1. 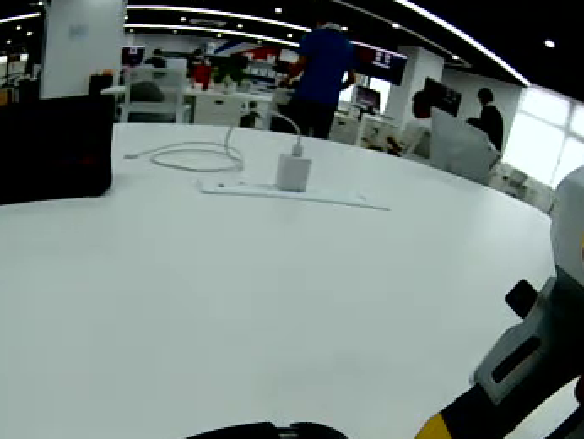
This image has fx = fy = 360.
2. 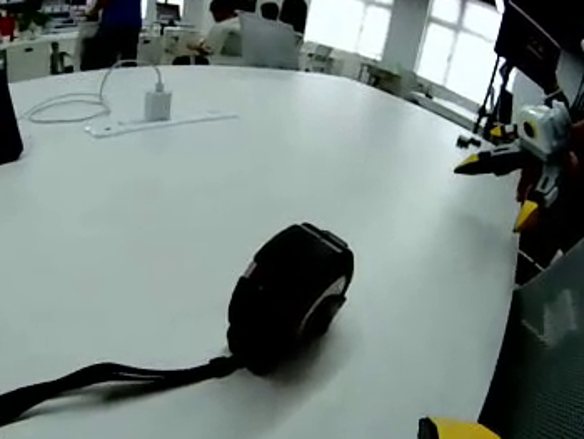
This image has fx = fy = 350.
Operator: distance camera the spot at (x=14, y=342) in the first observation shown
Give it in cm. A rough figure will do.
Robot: 16 cm.
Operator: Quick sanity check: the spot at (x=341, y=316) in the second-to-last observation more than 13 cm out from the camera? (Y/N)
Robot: Y.
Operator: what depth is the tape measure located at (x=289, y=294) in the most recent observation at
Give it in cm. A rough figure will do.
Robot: 19 cm.
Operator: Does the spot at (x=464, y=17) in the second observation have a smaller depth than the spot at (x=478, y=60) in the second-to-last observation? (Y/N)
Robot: Y.
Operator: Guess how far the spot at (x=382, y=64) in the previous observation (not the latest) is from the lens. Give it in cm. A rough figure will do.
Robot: 380 cm.
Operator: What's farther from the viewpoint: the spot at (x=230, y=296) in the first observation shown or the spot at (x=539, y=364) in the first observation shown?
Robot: The spot at (x=230, y=296) in the first observation shown.
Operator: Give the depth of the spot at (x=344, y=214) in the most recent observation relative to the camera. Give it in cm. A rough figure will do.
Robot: 44 cm.
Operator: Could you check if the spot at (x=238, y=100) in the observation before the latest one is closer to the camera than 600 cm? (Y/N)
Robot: Y.
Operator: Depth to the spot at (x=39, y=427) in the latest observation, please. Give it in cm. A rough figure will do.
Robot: 13 cm.
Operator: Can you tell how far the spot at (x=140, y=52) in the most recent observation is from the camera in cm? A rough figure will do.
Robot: 313 cm.
